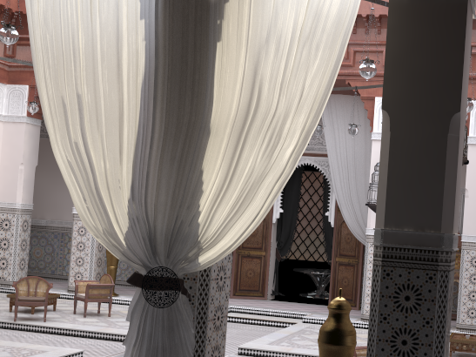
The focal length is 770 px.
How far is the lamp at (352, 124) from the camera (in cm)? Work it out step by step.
Opposite edges: (353, 87), (353, 136)
Actual size ≈ 35.3 cm
Size in pixels = 136 - 87 = 49 px
Distance from the camera = focal length · actual size / size in pixels = 770 · 35.3 / 49 = 554.7 cm
